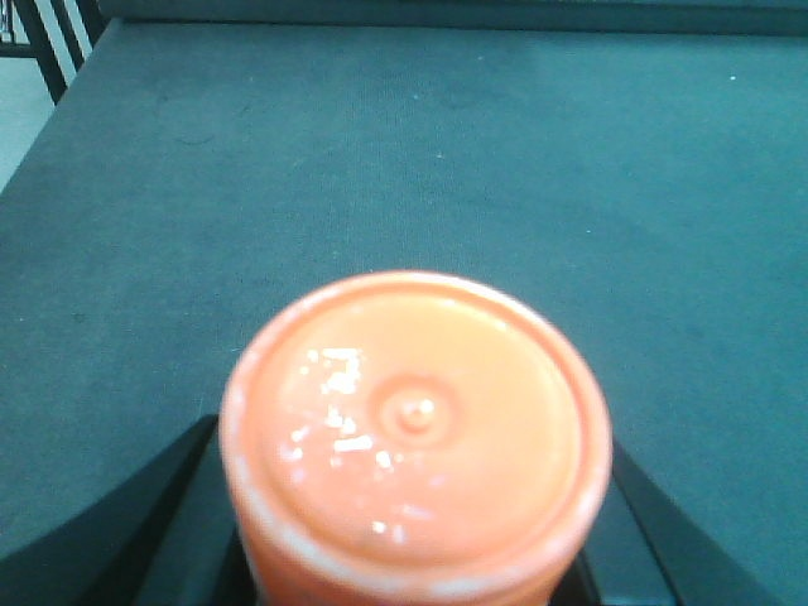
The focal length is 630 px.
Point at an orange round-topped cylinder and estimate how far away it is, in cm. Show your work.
Pixel: (417, 436)
Opposite edges: (221, 438), (610, 438)
Apparent size = 610 - 221 = 389 px
Physical size: about 5.0 cm
Depth = focal length * physical size / apparent size = 630 * 5.0 / 389 = 8.1 cm
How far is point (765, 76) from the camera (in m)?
0.77
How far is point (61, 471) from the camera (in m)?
0.41
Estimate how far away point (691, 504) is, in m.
0.40
